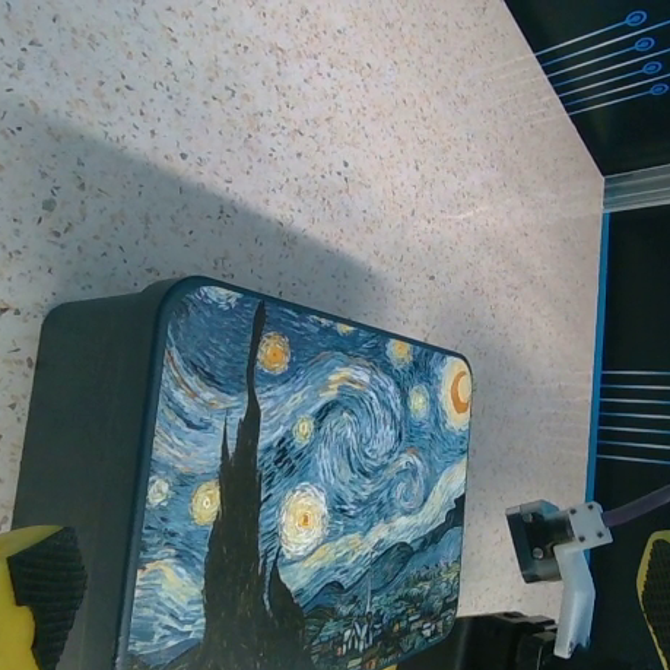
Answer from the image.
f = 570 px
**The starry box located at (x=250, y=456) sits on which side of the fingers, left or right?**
Left.

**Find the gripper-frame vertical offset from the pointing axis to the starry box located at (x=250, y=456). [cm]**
Down by 2.9 centimeters.

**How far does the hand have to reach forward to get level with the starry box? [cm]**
6.4 centimeters.

